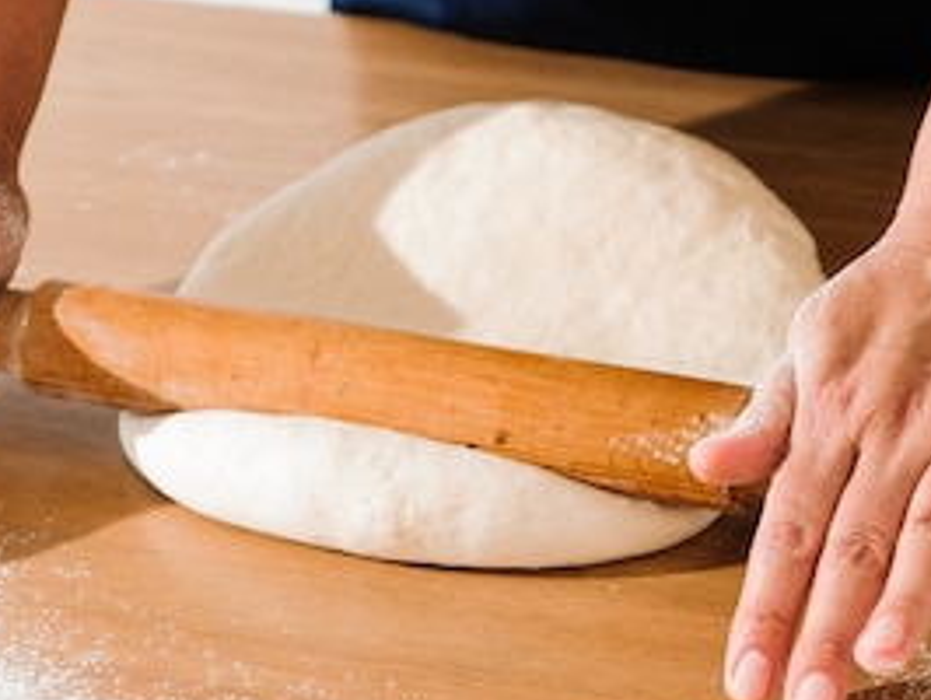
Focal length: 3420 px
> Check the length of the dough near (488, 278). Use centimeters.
27.0 centimeters
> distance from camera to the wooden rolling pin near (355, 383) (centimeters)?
127.4 centimeters
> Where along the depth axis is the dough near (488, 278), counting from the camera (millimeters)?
1356 millimeters
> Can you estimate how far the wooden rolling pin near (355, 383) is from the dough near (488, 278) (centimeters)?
10.6 centimeters
